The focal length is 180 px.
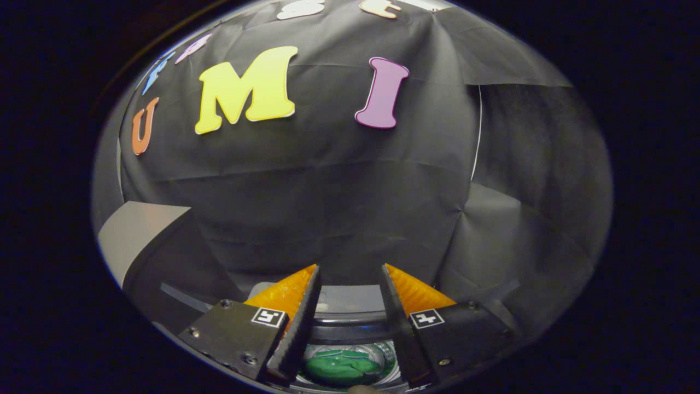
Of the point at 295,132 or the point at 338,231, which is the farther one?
the point at 338,231

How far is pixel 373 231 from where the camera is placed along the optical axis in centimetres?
58.5

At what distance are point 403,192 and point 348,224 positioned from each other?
0.21m

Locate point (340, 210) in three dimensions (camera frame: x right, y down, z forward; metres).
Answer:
(-0.042, 0.021, 0.537)

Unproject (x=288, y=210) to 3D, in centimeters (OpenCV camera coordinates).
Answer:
(-19.5, 2.1, 50.2)

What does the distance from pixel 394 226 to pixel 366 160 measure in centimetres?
26.2

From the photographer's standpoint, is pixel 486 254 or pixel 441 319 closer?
pixel 441 319

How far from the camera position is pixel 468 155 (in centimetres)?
45.8

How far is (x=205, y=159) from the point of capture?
36.3 centimetres

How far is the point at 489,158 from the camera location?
17.45 inches

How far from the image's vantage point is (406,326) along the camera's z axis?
0.06 m

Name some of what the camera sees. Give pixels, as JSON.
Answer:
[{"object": "washing machine", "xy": [350, 323]}, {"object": "raised lid", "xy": [137, 241]}]

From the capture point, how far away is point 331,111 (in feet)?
1.26

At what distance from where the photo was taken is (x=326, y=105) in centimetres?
37.0

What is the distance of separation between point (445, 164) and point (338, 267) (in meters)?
0.55

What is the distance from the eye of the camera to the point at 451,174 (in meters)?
0.50

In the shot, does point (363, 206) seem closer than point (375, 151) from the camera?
No

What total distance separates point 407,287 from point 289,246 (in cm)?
53.6
